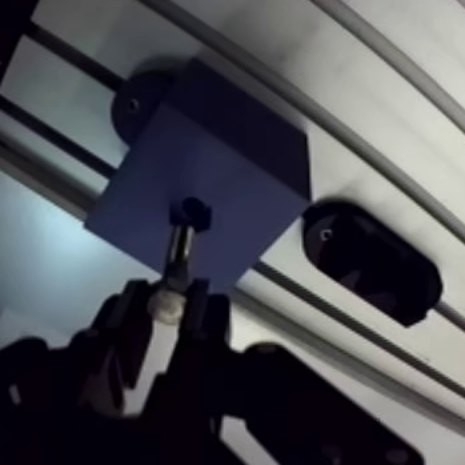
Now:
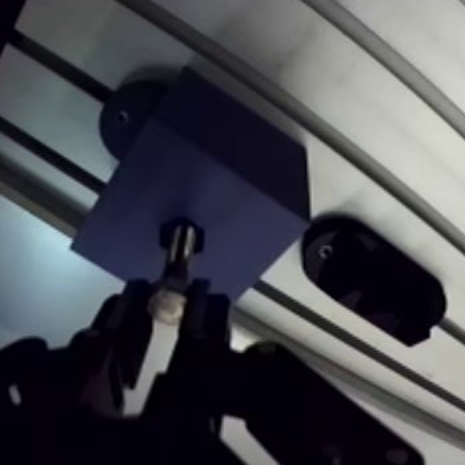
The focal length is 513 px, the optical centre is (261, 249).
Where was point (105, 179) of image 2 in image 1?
[116, 164]
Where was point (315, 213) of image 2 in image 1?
[316, 197]
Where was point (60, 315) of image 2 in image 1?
[72, 294]
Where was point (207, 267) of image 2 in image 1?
[211, 249]
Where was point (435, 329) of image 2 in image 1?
[431, 312]
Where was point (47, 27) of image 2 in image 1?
[62, 18]
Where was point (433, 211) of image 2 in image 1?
[429, 197]
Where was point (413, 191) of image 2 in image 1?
[410, 178]
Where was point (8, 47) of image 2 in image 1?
[24, 38]
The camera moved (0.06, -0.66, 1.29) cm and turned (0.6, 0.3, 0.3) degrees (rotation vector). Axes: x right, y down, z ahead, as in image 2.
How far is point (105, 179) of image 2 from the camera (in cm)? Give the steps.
Match in image 1: (116, 164)
Lens distortion: too large to triangulate
Depth by eye ≈ 27.2 cm
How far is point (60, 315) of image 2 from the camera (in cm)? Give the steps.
Match in image 1: (72, 294)
Lens distortion: too large to triangulate
Depth by eye ≈ 31.9 cm
